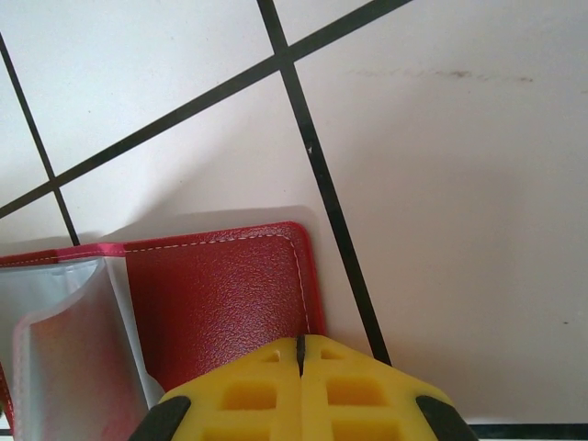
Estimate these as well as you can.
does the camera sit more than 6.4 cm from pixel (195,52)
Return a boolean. True
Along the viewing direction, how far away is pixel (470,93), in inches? 2.9 in from the camera.
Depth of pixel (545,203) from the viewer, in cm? 7.2 cm from the camera.
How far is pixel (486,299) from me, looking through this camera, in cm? 8.0 cm, roughly.
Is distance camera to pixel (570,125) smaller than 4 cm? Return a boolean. False
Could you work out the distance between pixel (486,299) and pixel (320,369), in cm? Roughly 4.0 cm.
